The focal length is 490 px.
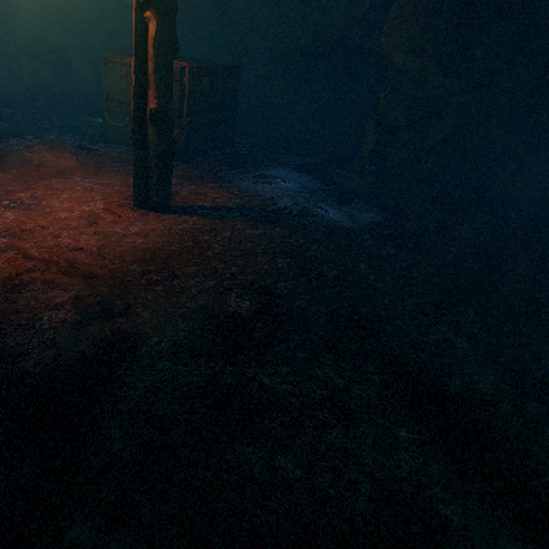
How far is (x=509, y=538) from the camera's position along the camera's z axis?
274cm

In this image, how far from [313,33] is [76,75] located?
6.60 meters

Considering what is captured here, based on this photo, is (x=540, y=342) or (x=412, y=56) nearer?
(x=540, y=342)

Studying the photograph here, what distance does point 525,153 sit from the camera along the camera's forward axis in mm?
9097

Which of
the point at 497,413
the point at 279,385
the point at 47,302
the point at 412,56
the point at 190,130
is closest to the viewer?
the point at 279,385

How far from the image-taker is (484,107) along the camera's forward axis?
8363 mm

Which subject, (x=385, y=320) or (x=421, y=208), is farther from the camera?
(x=421, y=208)

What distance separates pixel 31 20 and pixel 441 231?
11.4 m

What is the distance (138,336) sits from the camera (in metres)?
4.12

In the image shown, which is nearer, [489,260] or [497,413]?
[497,413]

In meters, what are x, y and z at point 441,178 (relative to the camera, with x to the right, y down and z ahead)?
(2.58, -1.48, 8.13)

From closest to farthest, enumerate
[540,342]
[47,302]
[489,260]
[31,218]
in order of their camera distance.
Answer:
[47,302], [540,342], [31,218], [489,260]

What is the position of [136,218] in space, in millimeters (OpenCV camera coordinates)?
(-1856, -730, 6517)

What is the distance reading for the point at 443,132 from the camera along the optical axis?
321 inches

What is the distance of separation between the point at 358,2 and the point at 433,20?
2940 millimetres

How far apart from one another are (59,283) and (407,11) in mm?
6524

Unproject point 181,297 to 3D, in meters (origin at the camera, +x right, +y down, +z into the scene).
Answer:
(-0.92, 0.24, 4.76)

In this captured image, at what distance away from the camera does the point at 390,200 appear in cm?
823

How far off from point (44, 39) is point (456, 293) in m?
12.2

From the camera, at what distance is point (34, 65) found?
1300 cm

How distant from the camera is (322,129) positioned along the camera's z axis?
11454 millimetres

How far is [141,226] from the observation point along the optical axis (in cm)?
633

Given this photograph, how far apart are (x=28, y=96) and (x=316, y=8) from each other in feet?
25.2
